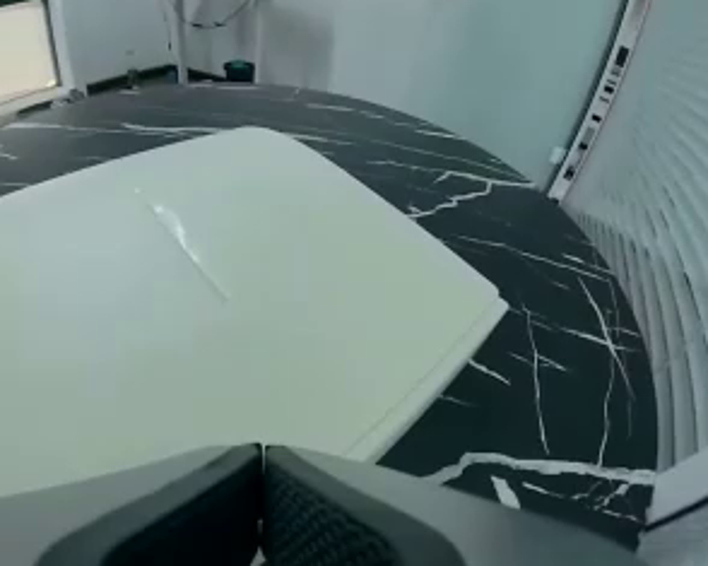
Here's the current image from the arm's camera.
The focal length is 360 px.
**Question:** distance camera the point at (x=143, y=25)
[A] 224 centimeters
[B] 146 centimeters
**Answer:** A

**Question:** Could you work out the distance between the point at (x=473, y=177) and the point at (x=143, y=25)?
[A] 322 centimeters
[B] 684 centimeters
**Answer:** A

**Question:** What is the depth value of the point at (x=473, y=177)?
[A] 64 centimeters
[B] 43 centimeters
**Answer:** B

**Question:** Could you estimate how far the point at (x=571, y=66) is from the camera?
[A] 96 centimeters
[B] 41 centimeters
[C] 63 centimeters
[D] 147 centimeters
**Answer:** D

**Question:** Am I right that the point at (x=350, y=119) is closer to the camera than the point at (x=63, y=3), or not?
[A] Yes
[B] No
**Answer:** A

**Question:** i need the depth for the point at (x=429, y=44)
[A] 81 centimeters
[B] 167 centimeters
**Answer:** B

**Question:** What's the distance between the point at (x=429, y=44) and the point at (x=417, y=73)?
[A] 59 centimeters
[B] 113 centimeters
[C] 16 centimeters
[D] 31 centimeters
**Answer:** C

